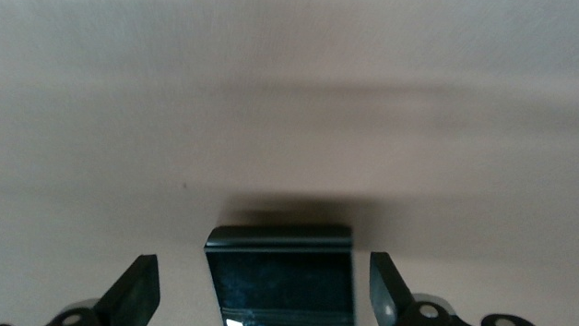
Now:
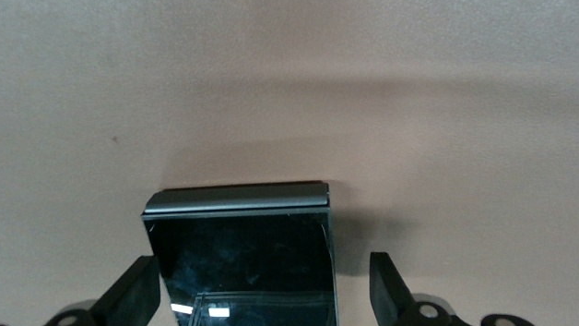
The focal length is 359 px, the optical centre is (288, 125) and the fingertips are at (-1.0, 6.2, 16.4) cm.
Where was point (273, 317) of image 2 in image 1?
out of view
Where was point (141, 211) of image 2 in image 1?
[203, 244]
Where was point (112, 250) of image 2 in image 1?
[175, 270]
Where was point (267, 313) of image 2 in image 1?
out of view
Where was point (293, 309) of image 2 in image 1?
out of view
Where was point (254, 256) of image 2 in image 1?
[290, 283]
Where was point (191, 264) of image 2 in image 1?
[240, 288]
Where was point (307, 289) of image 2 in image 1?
[333, 311]
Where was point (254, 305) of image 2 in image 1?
[288, 324]
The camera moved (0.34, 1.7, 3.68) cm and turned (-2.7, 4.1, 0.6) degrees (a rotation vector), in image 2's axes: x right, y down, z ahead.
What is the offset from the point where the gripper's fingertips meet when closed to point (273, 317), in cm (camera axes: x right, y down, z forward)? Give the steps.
Match in image 1: out of view, so can't triangulate
Depth ≈ 15.2 cm
Right of the camera = (x - centre x) · depth / focal length = (273 - 288) · 15.2 / 359 = -0.6 cm
Down from the camera = (y - centre y) · depth / focal length = (317 - 125) · 15.2 / 359 = 8.1 cm
Offset = (right, down, depth) - fingertips = (-0.6, 8.1, 15.2) - (-1.0, 6.2, 16.4) = (0.4, 1.9, -1.2) cm
Would closing now pinch that exact spot? no
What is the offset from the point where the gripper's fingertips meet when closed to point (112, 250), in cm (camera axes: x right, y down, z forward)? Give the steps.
Match in image 1: (175, 270)
Lens distortion: small
Corrected for the turn = (175, 270) rotated by (2.7, -4.1, -0.6) degrees = (150, 255)
Disparity in x = 150 - 112 = 38 px
Pixels from centre = 150 - 288 = -138 px
Depth = (focal length · move right - pixels from centre · move ahead) / disparity = (359 · 0.34 - (-138) · 3.68) / 38 = (122.06 - (-507.84)) / 38 = 629.9 / 38 = 16.6 cm
Right of the camera ≈ -8.3 cm
Down from the camera ≈ 5.9 cm
Offset = (right, down, depth) - fingertips = (-8.3, 5.9, 16.6) - (-1.0, 6.2, 16.4) = (-7.3, -0.3, 0.2) cm
Would closing now pinch that exact spot? no
